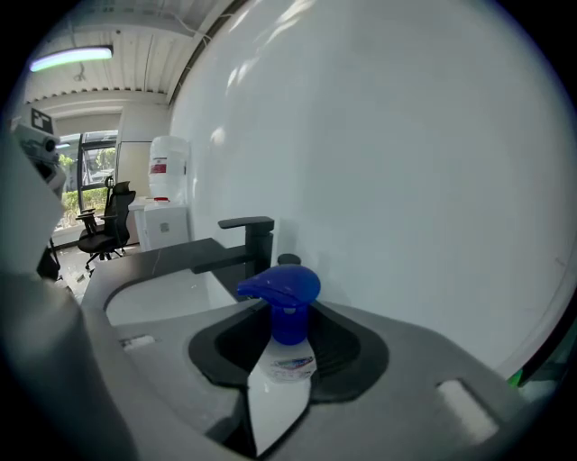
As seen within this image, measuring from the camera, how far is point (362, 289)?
0.205 metres

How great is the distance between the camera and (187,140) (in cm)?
76.6

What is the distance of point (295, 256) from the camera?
18.9 cm

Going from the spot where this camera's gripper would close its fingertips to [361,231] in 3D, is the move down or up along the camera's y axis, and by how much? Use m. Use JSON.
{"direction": "up", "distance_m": 0.052}

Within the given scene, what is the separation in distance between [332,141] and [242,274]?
386 mm

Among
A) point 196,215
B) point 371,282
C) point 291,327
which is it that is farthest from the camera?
point 196,215

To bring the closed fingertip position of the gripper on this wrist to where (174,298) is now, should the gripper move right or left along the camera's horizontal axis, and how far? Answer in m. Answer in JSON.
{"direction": "left", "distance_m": 0.328}

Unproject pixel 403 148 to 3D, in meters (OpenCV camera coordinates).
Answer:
(0.158, -0.115, 0.137)

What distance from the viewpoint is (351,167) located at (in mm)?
190

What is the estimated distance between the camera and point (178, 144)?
2.152 feet

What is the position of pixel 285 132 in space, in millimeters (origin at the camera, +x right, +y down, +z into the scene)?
(-8, -211, 253)

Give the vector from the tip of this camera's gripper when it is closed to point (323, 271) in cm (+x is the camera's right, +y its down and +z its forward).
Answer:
(7.3, 2.5, 14.5)

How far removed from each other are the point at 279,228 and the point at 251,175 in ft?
0.549

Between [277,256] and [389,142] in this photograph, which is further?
[277,256]

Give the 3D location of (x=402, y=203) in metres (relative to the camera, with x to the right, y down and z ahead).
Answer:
(0.157, -0.039, 0.153)

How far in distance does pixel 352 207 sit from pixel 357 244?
6.0 cm

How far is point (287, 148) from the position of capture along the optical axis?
257mm

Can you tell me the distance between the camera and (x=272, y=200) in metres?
0.305

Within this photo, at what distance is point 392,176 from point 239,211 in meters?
0.387

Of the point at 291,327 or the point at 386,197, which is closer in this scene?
the point at 291,327

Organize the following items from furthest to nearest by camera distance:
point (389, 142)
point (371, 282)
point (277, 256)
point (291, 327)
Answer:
point (277, 256), point (371, 282), point (389, 142), point (291, 327)

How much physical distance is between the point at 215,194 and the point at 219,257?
39.1 centimetres

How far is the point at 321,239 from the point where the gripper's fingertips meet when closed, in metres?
0.157

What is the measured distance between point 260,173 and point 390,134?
280 mm

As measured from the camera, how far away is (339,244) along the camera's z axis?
0.223 m

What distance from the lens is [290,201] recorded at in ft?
0.898

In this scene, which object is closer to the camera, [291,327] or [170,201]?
[291,327]
